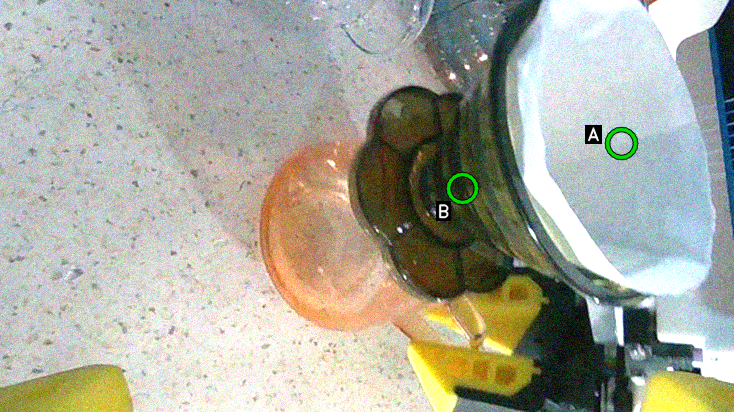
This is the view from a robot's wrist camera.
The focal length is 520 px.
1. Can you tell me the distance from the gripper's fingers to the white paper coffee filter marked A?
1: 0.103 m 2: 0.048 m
1
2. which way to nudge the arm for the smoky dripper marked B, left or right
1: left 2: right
2
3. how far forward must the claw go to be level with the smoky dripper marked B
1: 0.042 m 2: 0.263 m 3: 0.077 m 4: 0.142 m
3
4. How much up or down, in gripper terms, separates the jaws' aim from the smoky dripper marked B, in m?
0.006 m up
